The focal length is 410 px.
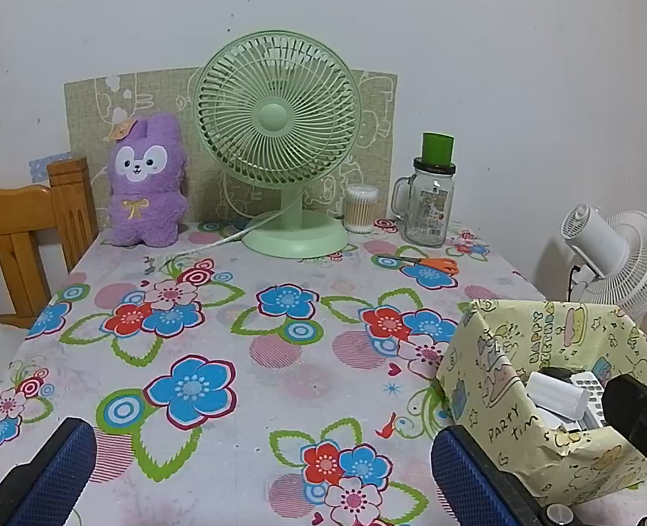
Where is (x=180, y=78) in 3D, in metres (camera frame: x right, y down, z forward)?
(-0.231, -0.322, 0.611)

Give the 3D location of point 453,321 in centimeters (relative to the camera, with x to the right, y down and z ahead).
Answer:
(15.9, 6.8, 47.3)

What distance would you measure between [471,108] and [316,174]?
413 millimetres

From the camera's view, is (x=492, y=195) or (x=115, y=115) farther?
(x=492, y=195)

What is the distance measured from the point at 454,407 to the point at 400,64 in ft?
1.973

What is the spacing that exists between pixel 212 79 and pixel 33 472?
1.615 ft

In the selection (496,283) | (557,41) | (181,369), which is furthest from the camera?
(557,41)

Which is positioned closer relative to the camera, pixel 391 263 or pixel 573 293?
pixel 391 263

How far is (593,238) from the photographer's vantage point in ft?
2.346

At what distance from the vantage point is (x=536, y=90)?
2.412 ft

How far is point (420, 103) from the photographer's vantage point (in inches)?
28.09

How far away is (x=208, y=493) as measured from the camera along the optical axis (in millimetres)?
243

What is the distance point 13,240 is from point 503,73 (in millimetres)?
1030

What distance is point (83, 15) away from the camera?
514 mm

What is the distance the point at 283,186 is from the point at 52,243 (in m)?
0.486

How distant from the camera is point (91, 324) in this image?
0.411 m

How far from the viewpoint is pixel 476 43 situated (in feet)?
2.216

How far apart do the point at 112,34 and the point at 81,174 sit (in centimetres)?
25.7

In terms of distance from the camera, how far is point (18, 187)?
60.6 cm

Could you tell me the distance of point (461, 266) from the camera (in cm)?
62.0

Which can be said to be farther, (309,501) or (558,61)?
(558,61)

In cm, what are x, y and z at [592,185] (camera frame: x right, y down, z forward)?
(69.6, -21.3, 86.3)

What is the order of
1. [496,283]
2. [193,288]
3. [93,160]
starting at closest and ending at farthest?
1. [193,288]
2. [496,283]
3. [93,160]
